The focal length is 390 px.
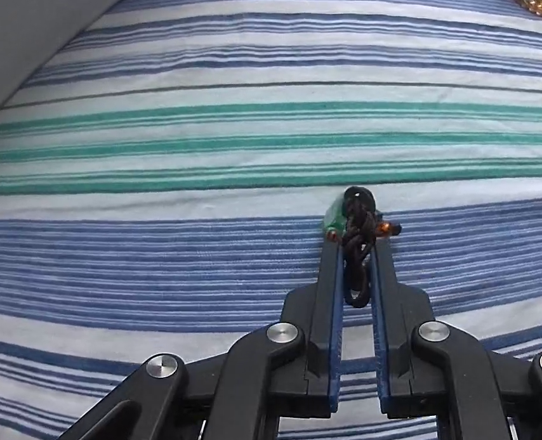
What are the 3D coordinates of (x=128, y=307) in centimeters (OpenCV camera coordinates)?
(-6.5, 4.1, 16.7)

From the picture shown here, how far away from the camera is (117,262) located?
174mm

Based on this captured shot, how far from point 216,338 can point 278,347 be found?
9.1 centimetres

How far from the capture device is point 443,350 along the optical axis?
0.229 feet

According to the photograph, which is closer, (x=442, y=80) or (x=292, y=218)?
(x=292, y=218)

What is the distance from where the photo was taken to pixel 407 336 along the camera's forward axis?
0.255 ft

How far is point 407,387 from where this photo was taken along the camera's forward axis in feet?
0.222

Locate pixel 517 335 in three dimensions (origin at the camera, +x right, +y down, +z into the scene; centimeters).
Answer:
(10.9, 5.8, 15.0)

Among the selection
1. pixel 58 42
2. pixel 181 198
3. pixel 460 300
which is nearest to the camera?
pixel 460 300

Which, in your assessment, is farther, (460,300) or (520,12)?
(520,12)

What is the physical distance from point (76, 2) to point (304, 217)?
20.3 centimetres

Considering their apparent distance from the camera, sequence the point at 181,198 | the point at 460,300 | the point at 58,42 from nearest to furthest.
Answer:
1. the point at 460,300
2. the point at 181,198
3. the point at 58,42

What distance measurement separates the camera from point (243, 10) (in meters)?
0.224

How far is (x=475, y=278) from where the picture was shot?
16.0 centimetres

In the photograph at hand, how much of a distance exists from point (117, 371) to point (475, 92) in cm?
23.8

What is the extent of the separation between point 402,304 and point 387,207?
9.5 centimetres

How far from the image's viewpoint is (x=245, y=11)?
223 mm

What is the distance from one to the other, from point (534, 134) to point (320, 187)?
0.131 meters

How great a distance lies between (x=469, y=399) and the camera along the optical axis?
56 millimetres

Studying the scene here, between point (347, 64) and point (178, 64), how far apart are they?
3.87 inches

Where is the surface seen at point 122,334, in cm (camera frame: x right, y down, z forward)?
(-6.8, 5.3, 16.3)

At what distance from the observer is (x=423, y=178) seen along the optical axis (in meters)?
0.180
